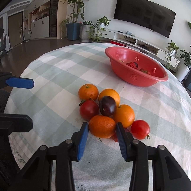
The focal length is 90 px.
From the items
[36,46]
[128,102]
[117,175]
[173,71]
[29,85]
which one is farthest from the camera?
[36,46]

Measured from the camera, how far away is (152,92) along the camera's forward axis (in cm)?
21.2

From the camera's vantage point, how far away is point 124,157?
6.4 cm

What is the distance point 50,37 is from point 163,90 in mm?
3682

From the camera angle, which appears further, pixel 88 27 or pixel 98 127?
pixel 88 27

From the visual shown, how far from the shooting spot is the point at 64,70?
0.24m

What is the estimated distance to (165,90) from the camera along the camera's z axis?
9.19 inches

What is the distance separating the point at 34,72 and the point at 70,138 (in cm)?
23.4

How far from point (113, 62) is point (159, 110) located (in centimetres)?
16.2

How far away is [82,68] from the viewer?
0.831 feet

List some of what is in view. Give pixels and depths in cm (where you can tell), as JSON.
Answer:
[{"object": "orange", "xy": [110, 94]}, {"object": "dark plum", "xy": [107, 106], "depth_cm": 11.6}, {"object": "tomato", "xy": [89, 110], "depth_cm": 13.4}, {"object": "red bowl", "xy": [157, 80], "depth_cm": 15.4}, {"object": "tangerine", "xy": [102, 126], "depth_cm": 10.7}, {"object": "mandarin", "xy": [88, 92], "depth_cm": 15.4}]

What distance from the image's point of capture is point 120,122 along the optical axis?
0.11m

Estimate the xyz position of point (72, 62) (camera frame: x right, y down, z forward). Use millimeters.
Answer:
(-76, -109, 274)

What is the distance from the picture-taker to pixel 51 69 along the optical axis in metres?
0.24

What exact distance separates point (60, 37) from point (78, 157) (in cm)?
334.7

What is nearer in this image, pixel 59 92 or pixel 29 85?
pixel 29 85

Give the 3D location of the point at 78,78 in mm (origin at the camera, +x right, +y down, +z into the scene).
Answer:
(-43, -43, 221)

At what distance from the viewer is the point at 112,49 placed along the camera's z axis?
25.3 centimetres
